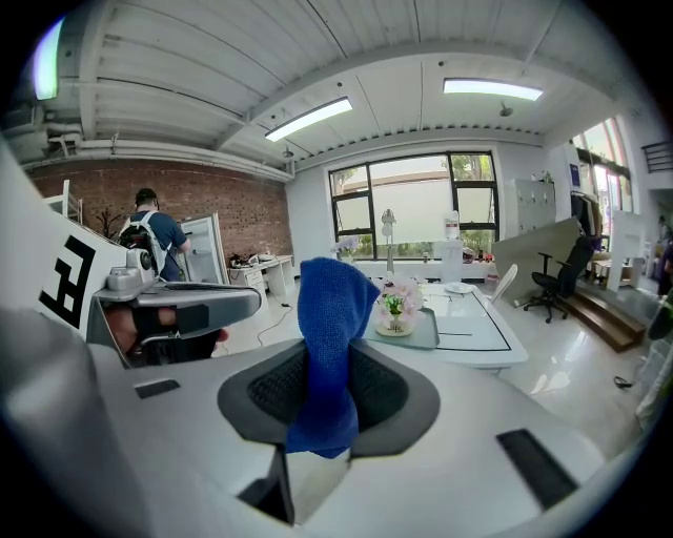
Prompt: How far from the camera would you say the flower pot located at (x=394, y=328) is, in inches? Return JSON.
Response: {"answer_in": 18.0}

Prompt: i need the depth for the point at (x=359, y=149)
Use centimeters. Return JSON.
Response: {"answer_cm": 278.4}

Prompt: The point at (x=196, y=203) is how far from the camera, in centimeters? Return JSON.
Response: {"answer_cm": 197.3}

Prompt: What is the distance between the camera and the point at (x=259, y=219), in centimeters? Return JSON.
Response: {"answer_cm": 316.5}

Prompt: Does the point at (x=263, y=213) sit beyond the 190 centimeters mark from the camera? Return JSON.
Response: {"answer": true}

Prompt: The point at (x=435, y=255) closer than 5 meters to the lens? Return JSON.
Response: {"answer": true}

